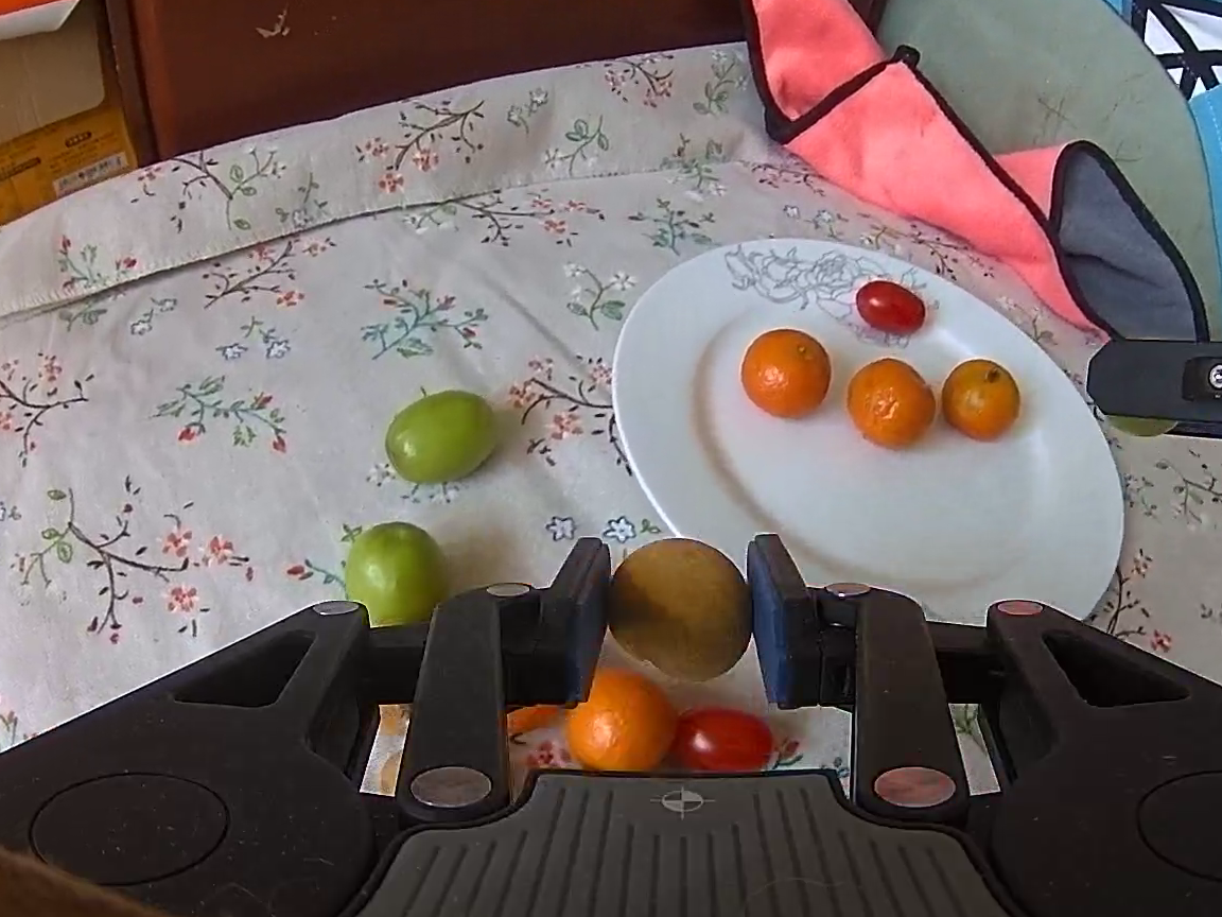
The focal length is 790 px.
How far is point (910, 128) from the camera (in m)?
0.439
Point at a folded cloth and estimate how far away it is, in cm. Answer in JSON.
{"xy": [896, 130], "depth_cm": 44.0}
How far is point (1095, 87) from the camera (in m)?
0.401
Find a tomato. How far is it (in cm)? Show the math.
Position in the image: (890, 306)
Opposite edges: (855, 296), (924, 319)
Apparent size = √((924 - 855)² + (319 - 296)²) = 73 px
Real size ≈ 3.2 cm
Distance = focal length × real size / apparent size = 790 × 3.2 / 73 = 34.6 cm
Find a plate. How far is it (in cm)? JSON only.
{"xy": [896, 543], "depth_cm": 26.3}
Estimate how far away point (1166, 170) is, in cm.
37.7
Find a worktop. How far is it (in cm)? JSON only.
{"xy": [207, 311], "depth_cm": 28.4}
